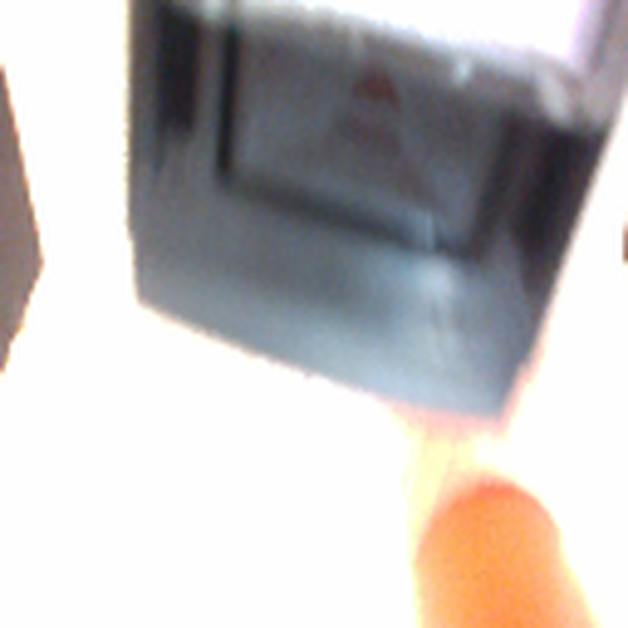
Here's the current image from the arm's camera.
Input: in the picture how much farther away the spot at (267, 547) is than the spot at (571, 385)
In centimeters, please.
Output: about 3.1 centimeters
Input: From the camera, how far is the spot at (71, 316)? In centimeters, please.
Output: about 19.3 centimeters
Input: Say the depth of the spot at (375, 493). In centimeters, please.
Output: about 20.1 centimeters
